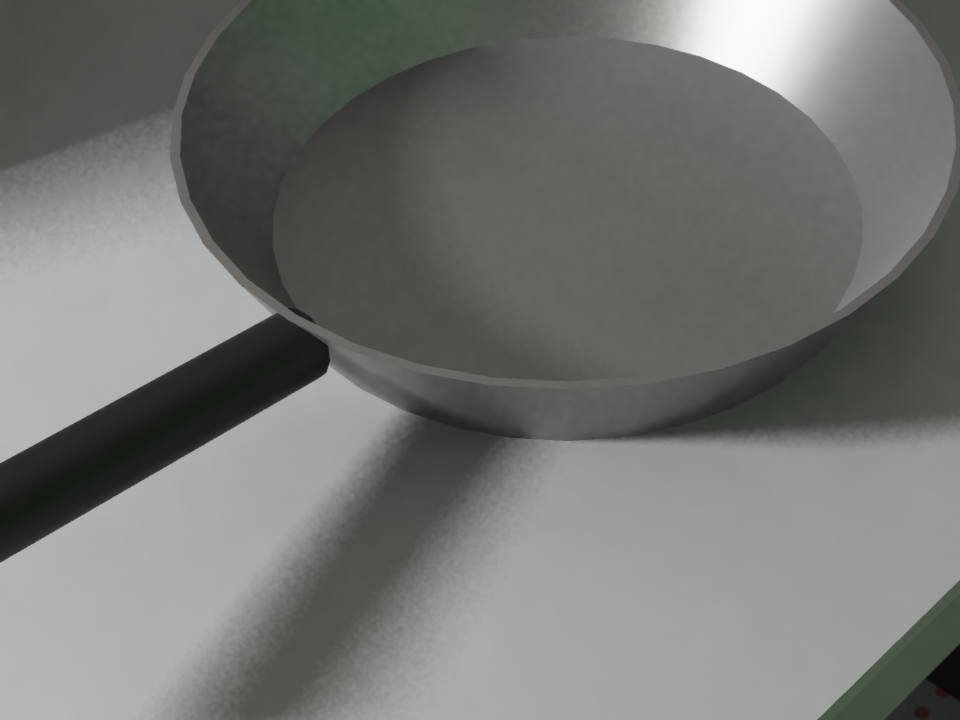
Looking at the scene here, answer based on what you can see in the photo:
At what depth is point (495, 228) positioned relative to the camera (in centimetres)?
72.1

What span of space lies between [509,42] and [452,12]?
0.023 metres

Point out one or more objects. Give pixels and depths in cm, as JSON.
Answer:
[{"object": "pan", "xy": [528, 215], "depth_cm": 72.5}]

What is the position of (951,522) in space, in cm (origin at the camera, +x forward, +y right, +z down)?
(63.2, 13.0, 4.5)

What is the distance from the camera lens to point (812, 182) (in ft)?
2.401

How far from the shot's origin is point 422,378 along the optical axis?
2.041ft

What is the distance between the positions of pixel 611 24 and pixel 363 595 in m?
0.257

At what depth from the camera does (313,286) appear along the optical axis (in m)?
0.704

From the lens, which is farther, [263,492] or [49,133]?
[49,133]

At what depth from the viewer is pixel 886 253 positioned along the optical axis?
0.679 m

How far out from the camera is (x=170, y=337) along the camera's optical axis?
696 millimetres

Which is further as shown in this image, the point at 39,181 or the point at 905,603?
the point at 39,181

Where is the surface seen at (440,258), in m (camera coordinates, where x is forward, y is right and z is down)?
(0.711, -0.012, -0.031)

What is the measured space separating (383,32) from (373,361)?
187 mm

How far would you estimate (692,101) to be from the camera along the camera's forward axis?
2.505 ft

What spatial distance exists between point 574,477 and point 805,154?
157mm

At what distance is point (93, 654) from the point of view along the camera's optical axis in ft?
1.997
